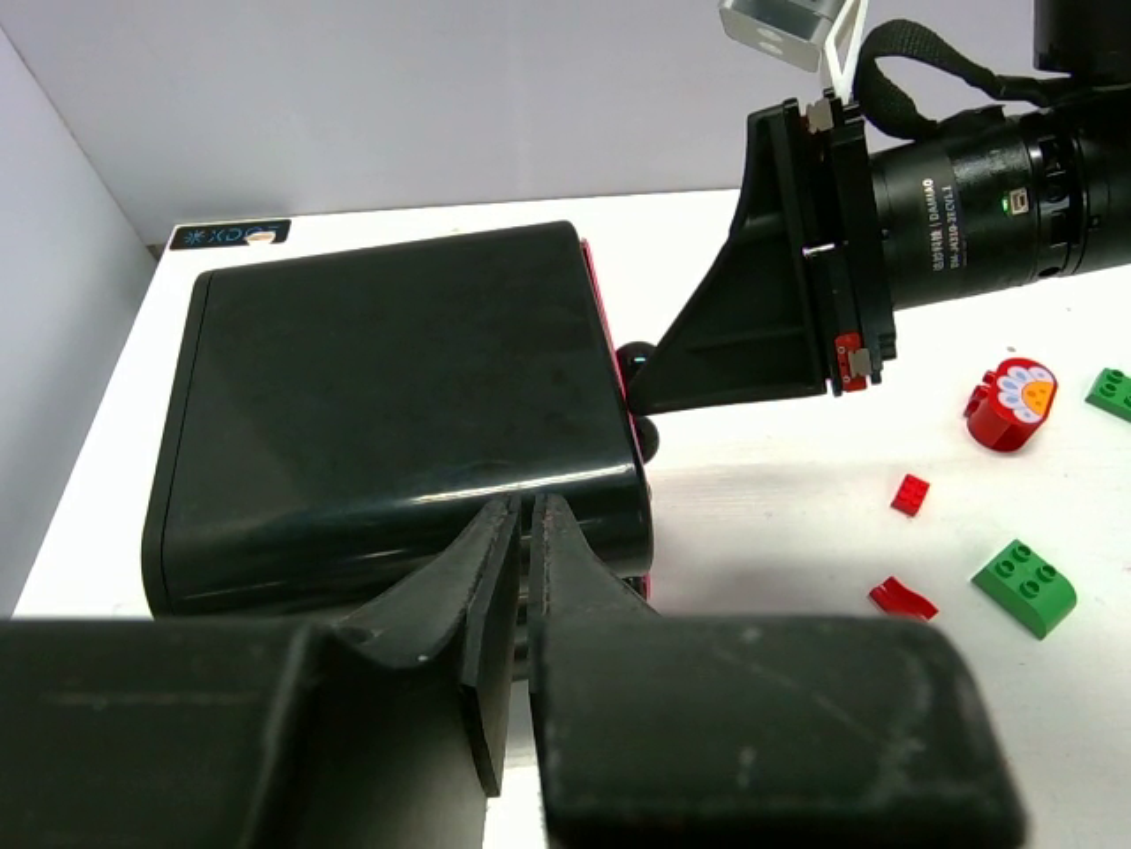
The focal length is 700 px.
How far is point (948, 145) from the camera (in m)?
0.220
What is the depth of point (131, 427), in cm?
51.8
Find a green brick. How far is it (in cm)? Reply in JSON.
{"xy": [1034, 593], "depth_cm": 39.4}
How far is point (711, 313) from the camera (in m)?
0.263
